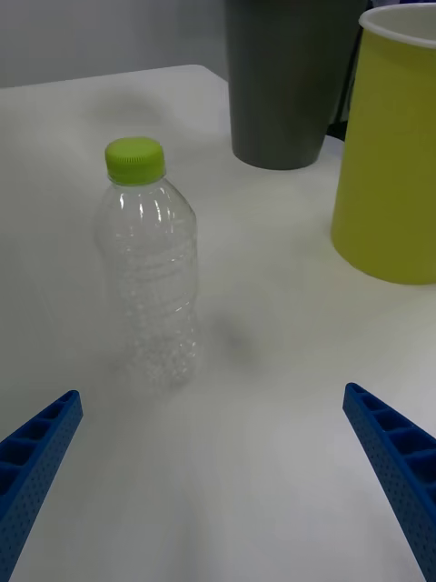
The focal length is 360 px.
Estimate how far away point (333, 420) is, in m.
0.299
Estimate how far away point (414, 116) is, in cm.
28.7
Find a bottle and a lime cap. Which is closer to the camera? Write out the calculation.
Bottle: at (147, 241), depth ~ 20.4 cm
Lime cap: at (124, 160), depth ~ 18.3 cm
Depths: 18.3 < 20.4
Closer: lime cap
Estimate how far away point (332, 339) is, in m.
0.357
